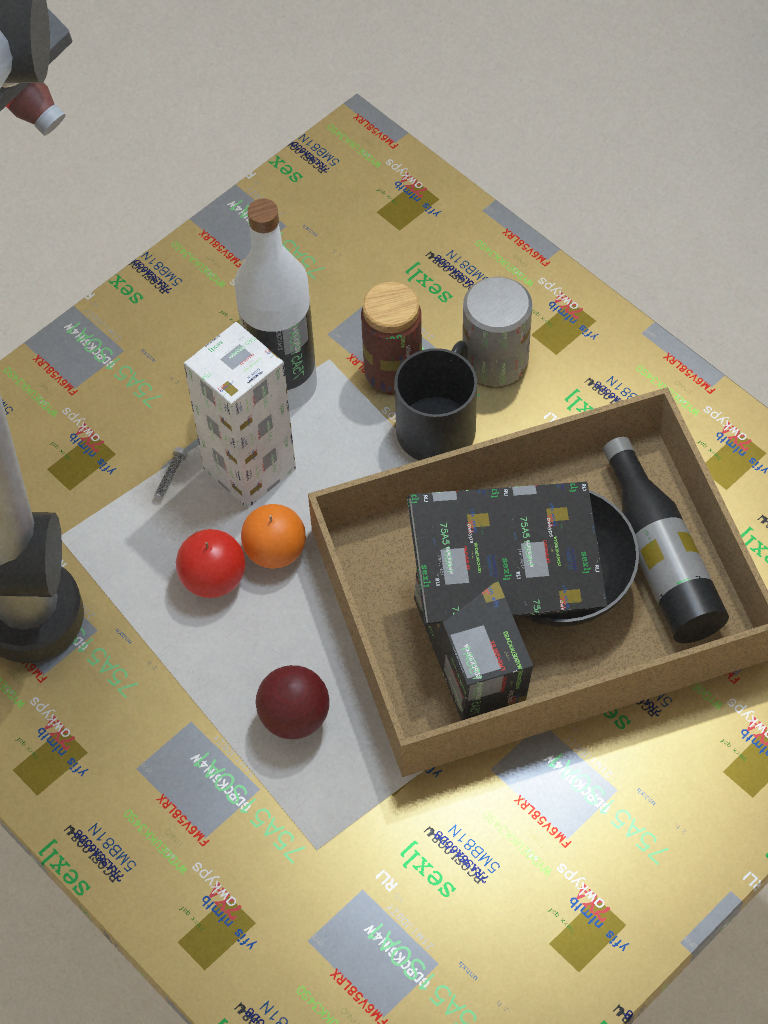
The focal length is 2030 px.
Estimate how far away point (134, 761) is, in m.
2.030
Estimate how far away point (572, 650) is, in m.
2.077
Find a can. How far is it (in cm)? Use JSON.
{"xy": [497, 329], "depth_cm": 215.6}
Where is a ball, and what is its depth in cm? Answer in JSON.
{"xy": [292, 702], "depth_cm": 198.1}
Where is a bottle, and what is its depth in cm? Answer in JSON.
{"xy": [277, 302], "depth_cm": 207.3}
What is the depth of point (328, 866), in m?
1.969
